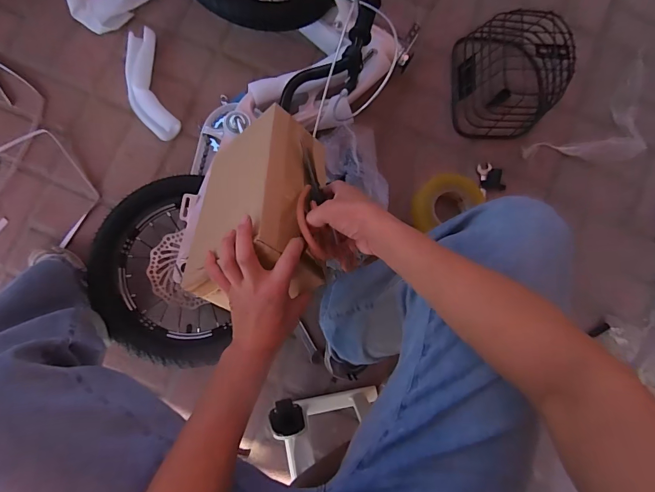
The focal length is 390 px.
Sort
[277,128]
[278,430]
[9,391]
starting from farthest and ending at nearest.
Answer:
[278,430] → [277,128] → [9,391]

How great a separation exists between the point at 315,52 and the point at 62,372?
0.760m

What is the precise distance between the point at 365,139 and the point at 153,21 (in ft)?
1.698

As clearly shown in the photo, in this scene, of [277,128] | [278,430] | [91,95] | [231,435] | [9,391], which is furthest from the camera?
[91,95]

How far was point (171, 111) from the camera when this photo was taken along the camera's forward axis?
0.793 meters

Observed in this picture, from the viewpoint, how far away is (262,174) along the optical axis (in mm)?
475

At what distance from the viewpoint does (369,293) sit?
2.113 ft

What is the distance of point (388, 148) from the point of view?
838 millimetres

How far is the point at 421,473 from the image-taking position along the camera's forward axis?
1.273 ft

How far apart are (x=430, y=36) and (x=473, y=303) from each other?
2.324ft

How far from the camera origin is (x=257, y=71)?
86.0 centimetres

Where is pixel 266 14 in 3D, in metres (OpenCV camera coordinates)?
(-0.124, -0.467, 0.765)

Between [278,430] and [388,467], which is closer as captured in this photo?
[388,467]

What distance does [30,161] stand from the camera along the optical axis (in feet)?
2.518

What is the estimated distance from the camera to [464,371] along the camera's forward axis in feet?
1.306

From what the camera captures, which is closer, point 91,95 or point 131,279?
point 131,279

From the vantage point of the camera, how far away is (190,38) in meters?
0.818

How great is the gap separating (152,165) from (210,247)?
16.98 inches

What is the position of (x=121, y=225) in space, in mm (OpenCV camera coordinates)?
(-361, -38, 667)

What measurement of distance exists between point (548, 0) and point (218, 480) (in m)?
1.126

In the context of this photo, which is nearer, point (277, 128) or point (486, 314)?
point (486, 314)

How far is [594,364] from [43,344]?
0.479 m

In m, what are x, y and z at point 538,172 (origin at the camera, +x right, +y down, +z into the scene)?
(0.479, -0.168, 0.883)
